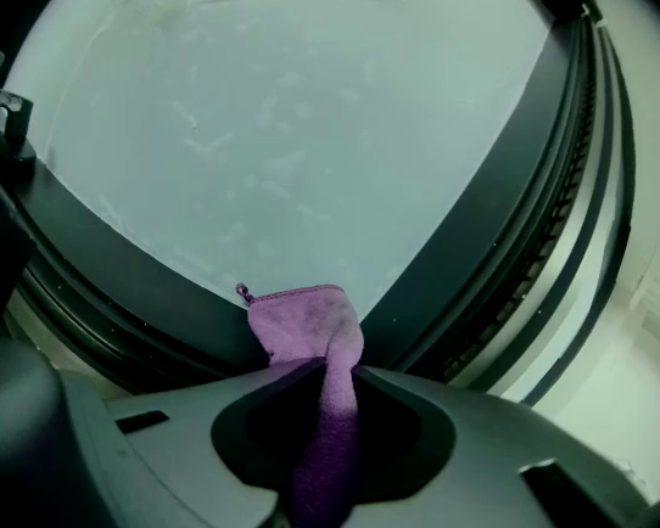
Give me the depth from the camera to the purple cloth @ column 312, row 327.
~114mm
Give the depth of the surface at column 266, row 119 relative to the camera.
~92mm
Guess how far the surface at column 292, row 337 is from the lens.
~113mm
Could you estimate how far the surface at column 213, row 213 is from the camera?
~108mm
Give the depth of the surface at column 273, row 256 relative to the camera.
~122mm
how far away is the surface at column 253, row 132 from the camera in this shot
~93mm
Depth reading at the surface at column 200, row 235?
~111mm
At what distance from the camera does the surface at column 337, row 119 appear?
~96mm
